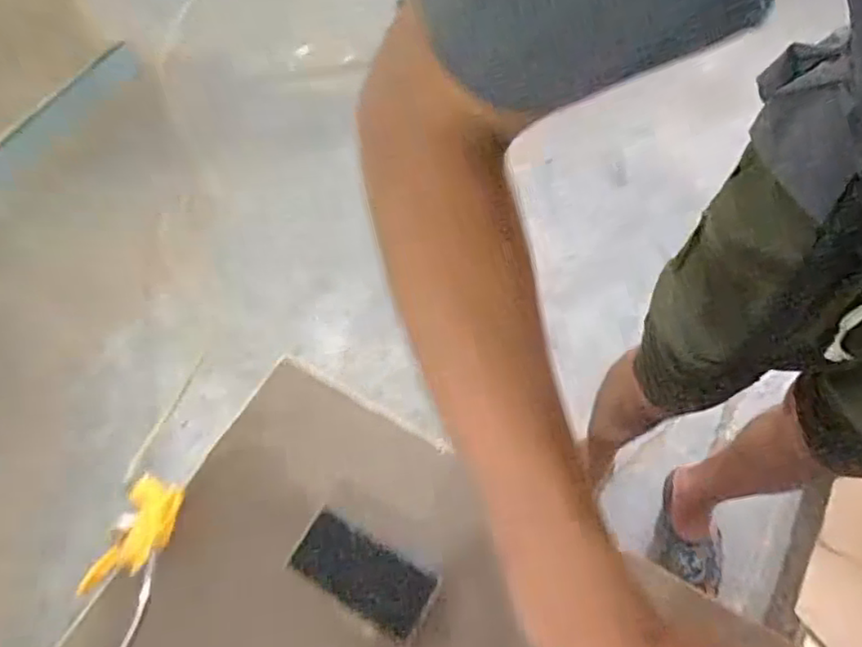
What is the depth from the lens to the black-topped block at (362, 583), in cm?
46.5
